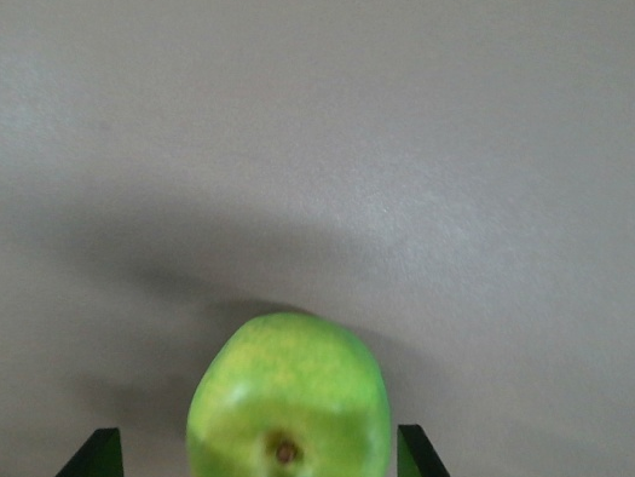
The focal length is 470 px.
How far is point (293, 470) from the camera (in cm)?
15.7
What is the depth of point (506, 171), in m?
0.208
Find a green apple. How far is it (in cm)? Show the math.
Location: (289, 429)
Edge pixels: (188, 423), (390, 423)
Span in pixels = 390 - 188 = 202 px
True span: about 7.2 cm
Distance = focal length * true span / span in pixels = 470 * 7.2 / 202 = 16.8 cm
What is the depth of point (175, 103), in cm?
21.5
